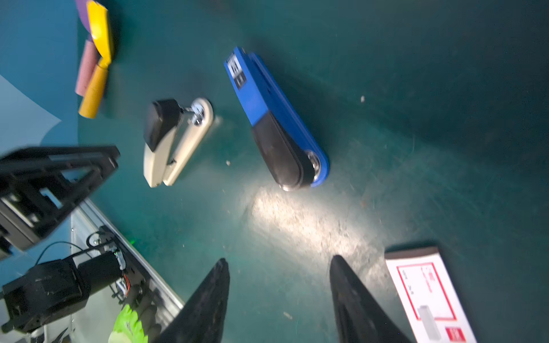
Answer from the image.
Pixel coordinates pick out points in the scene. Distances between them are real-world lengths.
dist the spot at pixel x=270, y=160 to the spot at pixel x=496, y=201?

16.5 centimeters or so.

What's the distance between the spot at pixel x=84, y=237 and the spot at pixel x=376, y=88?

Around 76.7 centimeters.

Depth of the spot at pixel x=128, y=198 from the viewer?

Estimated at 39.6 centimeters.

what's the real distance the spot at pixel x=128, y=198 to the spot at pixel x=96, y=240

Roughly 19.2 centimeters.

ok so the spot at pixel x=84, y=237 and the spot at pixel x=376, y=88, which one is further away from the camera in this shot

The spot at pixel x=84, y=237 is deeper.

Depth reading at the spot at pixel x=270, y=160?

About 15.7 centimeters from the camera.

